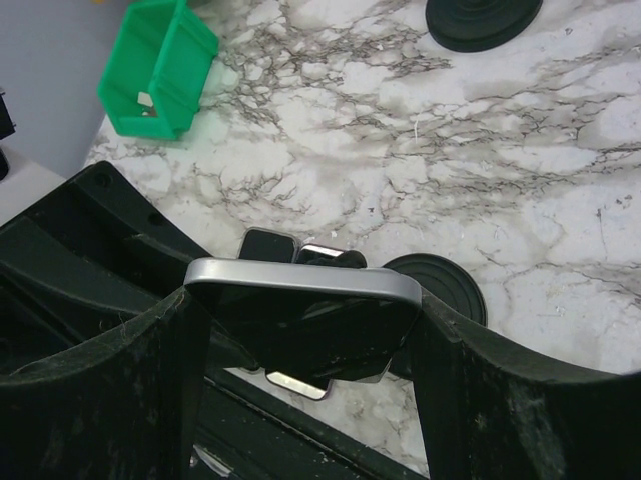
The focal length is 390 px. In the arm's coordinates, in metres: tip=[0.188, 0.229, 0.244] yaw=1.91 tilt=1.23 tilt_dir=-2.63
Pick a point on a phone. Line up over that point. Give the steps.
Phone: pixel (310, 320)
Spot straight below the gripper: (308, 294)
Gap right in the image: about 0.011 m
Gap up in the image: about -0.013 m
Image right, in the arm's axes = (cos(yaw), sin(yaw)) = (cos(1.91), sin(1.91)) = (-0.333, 0.943)
Image up, in the arm's axes = (-sin(yaw), cos(yaw)) = (-0.943, -0.333)
Move = gap right * image right + gap up * image up = 0.011 * (-0.333, 0.943) + (-0.013) * (-0.943, -0.333) = (0.009, 0.015) m
Goal = tip + move = (0.188, 0.229) + (0.009, 0.015) = (0.197, 0.244) m
Distance to move = sqrt(0.009^2 + 0.015^2) = 0.017 m
Lined up before moving (within 0.02 m)? 0.017 < 0.02, so yes
